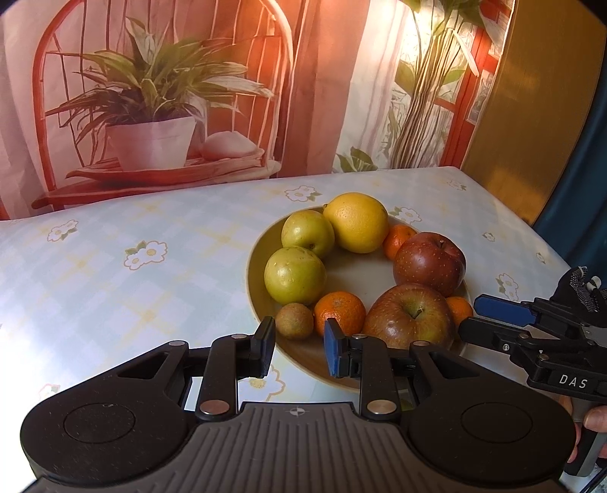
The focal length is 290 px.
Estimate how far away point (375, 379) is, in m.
0.07
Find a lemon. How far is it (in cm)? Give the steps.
Location: (357, 216)
Opposite edges: (345, 193), (373, 250)
Span in the image = sqrt((373 - 345)^2 + (250 - 193)^2) = 64 px
Real span: about 5.7 cm
Depth = focal length * real span / span in the image = 290 * 5.7 / 64 = 25.8 cm
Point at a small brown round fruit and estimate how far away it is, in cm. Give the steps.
Location: (294, 319)
Opposite edges: (294, 302), (294, 339)
Span in the image = 339 - 302 = 37 px
Real span: about 2.5 cm
Depth = focal length * real span / span in the image = 290 * 2.5 / 37 = 19.6 cm
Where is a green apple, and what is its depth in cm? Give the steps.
Location: (306, 228)
Opposite edges: (284, 223), (334, 239)
Span in the image = sqrt((334 - 284)^2 + (239 - 223)^2) = 52 px
Real span: about 4.4 cm
Depth = focal length * real span / span in the image = 290 * 4.4 / 52 = 24.5 cm
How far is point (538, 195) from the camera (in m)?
0.58
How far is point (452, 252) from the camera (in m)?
0.21
